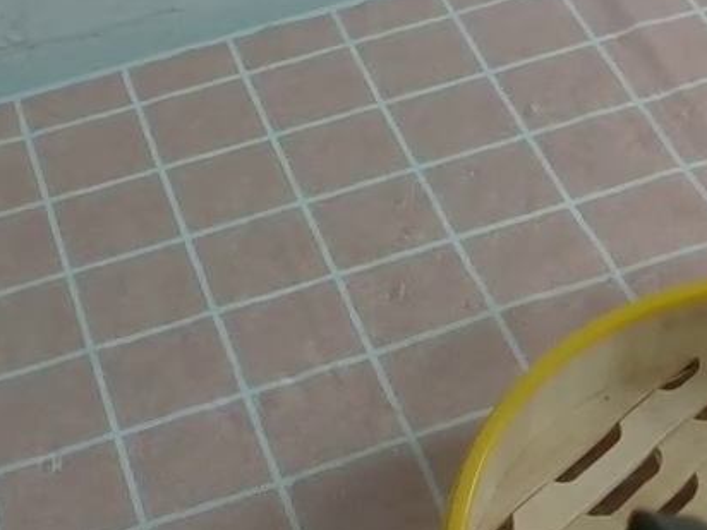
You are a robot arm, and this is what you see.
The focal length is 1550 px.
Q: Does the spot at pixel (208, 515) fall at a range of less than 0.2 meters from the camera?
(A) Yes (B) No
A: (B) No
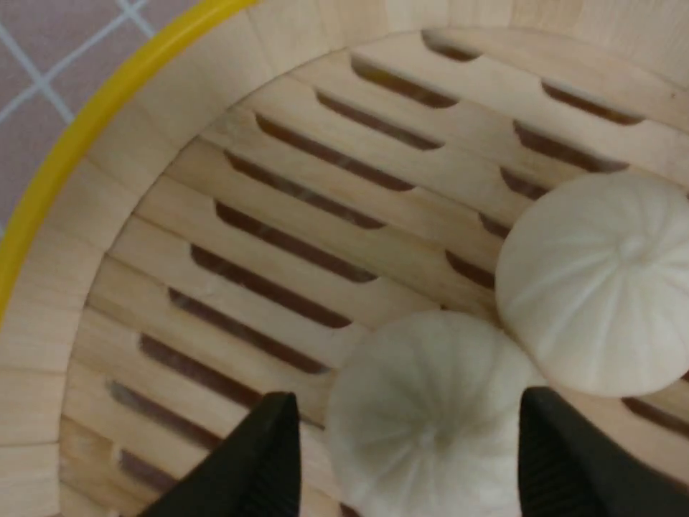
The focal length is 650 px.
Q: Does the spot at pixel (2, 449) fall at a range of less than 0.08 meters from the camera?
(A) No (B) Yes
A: (A) No
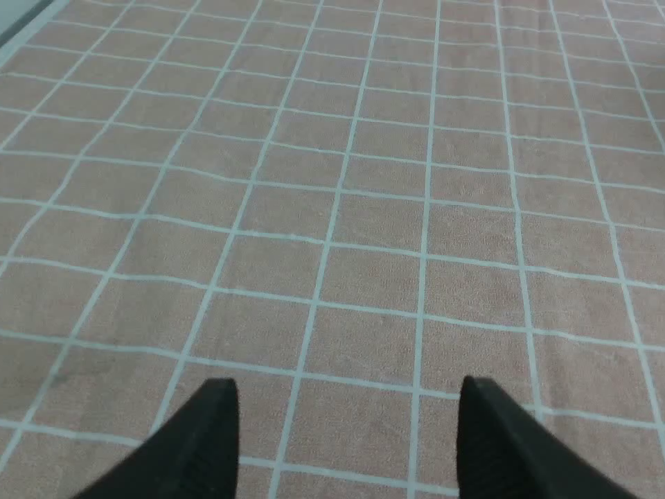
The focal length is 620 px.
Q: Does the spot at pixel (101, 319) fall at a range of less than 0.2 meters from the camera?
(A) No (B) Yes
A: (A) No
